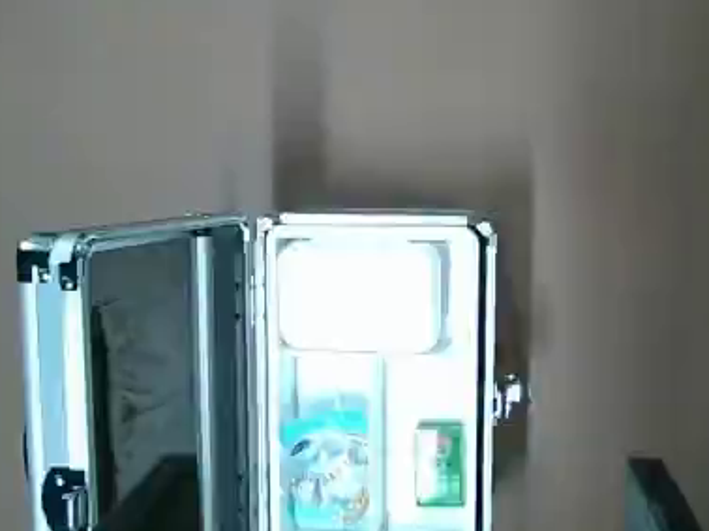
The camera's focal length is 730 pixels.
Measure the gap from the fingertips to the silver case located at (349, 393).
38.2 centimeters.
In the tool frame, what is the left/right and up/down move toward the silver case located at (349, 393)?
7.4 centimeters to the left; 11.1 centimeters down.
